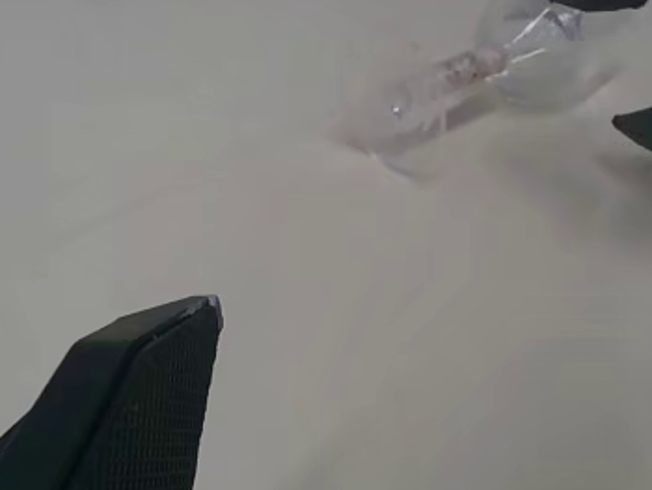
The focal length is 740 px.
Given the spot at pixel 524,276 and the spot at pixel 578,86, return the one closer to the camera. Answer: The spot at pixel 524,276.
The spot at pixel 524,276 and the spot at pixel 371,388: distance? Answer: 8.4 centimeters.
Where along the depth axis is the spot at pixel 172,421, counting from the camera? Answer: 8.5 centimeters.
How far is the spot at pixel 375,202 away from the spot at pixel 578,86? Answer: 16.4 centimeters.
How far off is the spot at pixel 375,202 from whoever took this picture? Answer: 32.1 centimeters.
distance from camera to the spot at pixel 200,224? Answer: 30.7 centimeters.
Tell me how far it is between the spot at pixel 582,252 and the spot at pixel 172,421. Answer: 24.4 centimeters.
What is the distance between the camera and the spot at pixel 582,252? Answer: 29.5 centimeters.
